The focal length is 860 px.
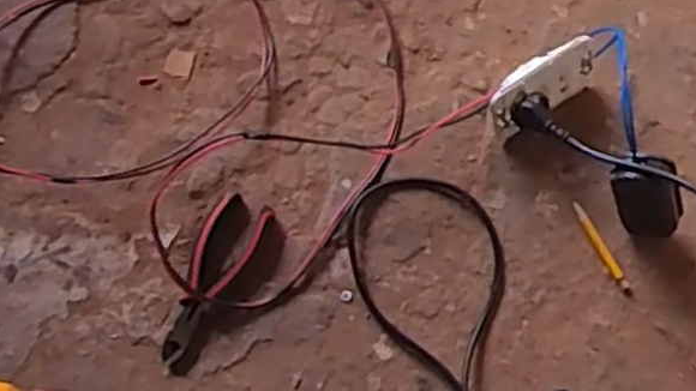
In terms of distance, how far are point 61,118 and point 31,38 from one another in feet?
0.29

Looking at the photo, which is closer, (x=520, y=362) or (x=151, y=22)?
(x=520, y=362)

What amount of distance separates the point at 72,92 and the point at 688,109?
1.954ft

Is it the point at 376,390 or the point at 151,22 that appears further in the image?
the point at 151,22

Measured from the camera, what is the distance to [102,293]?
0.80m

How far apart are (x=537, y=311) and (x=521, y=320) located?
0.02m

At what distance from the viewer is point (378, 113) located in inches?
32.15

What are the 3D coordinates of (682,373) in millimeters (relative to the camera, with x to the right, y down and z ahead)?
(294, 157, 748)

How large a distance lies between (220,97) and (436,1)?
9.19 inches

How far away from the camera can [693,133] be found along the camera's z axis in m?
0.80

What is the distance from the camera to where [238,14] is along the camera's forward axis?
85.9 cm

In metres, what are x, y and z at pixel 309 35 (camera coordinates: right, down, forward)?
(-0.038, -0.158, 0.848)

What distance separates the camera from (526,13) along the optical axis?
2.742ft

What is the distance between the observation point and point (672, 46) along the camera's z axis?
820mm

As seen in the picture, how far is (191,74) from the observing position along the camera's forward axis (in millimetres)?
855

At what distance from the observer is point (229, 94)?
0.84 m

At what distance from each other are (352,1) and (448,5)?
96 mm

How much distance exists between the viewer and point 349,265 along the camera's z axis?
0.78 meters

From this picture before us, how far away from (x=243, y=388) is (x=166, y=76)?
31.1cm

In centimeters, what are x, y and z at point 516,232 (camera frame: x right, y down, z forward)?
(15.4, 3.3, 78.0)

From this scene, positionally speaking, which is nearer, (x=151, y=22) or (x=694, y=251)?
(x=694, y=251)
